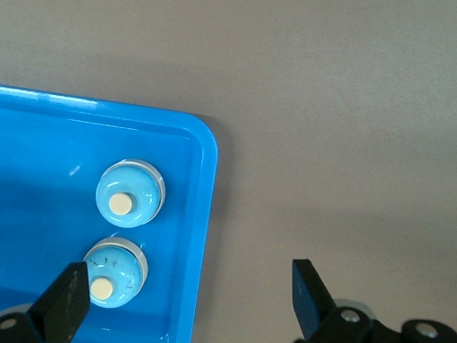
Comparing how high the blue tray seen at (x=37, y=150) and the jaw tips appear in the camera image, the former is higher.
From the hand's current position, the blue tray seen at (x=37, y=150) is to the left.
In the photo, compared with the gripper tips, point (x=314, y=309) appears lower.
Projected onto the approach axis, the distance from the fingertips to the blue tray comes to 18.5 cm.
